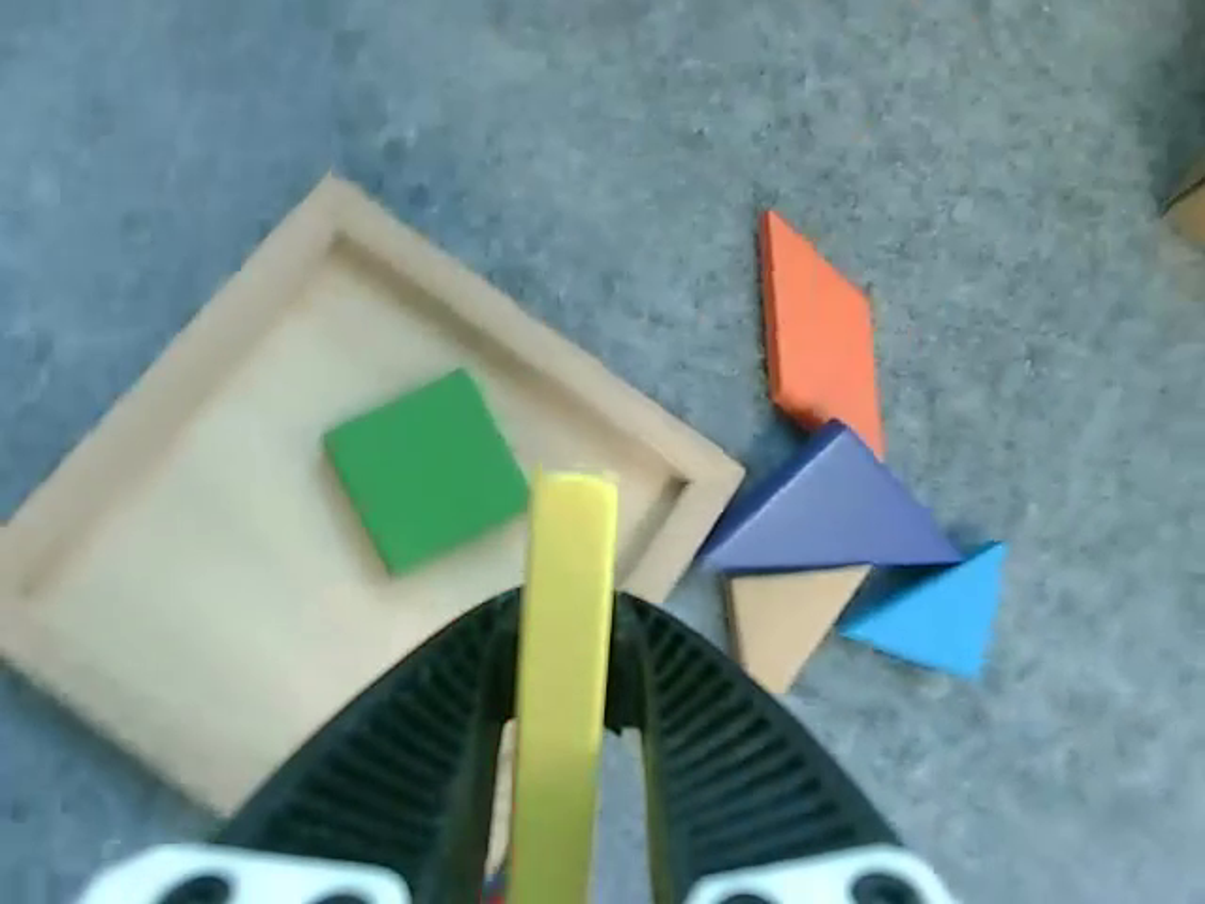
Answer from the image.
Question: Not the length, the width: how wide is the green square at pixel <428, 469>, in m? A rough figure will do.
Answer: 0.04 m.

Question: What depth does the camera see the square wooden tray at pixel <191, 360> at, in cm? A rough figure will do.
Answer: 18 cm.

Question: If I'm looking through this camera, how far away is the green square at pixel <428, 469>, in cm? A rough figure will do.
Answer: 18 cm.

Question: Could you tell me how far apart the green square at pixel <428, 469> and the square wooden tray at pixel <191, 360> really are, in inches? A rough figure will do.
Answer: 2 in.

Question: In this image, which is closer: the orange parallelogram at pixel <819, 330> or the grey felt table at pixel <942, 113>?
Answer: The orange parallelogram.

